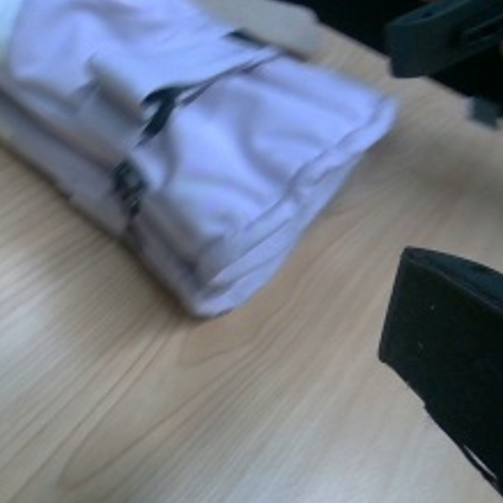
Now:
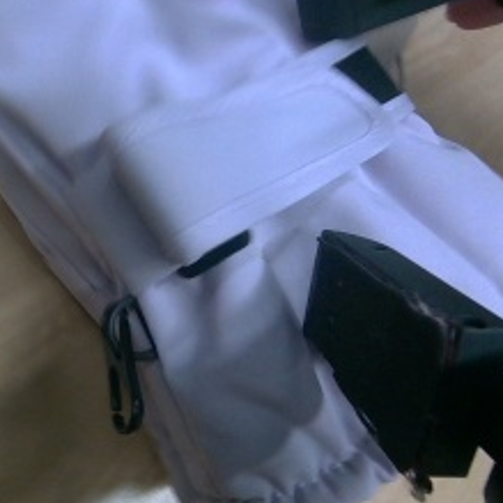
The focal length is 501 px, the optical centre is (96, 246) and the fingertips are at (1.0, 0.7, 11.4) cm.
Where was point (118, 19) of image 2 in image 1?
[86, 31]
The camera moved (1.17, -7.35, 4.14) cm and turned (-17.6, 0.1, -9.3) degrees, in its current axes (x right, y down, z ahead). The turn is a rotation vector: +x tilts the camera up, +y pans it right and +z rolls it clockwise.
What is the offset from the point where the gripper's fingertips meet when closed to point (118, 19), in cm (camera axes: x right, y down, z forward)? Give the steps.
Same point in image 1: (86, 31)
Lens distortion: small
Without the rotation = (86, 31) rotated by (17.6, -0.1, 9.3) degrees = (140, -185)
Parallax in y = -185 - 19 = -204 px
Pixels from centre = -185 - 246 = -431 px
Depth = (focal length · move down - pixels from centre · move ahead) / parallax = (501 · (-7.35) - (-431) · 4.14) / (-204) = (-3682.35 - (-1784.34)) / (-204) = -1898.01 / (-204) = 9.3 cm
Right of the camera = (x - centre x) · depth / focal length = (118 - 96) · 9.3 / 501 = 0.4 cm
Down from the camera = (y - centre y) · depth / focal length = (19 - 246) · 9.3 / 501 = -4.2 cm
From the fingertips = (right, down, depth) - fingertips = (0.4, -4.2, 9.3) - (1.0, 0.7, 11.4) = (-0.6, -4.9, -2.1) cm
Between the fingers? no
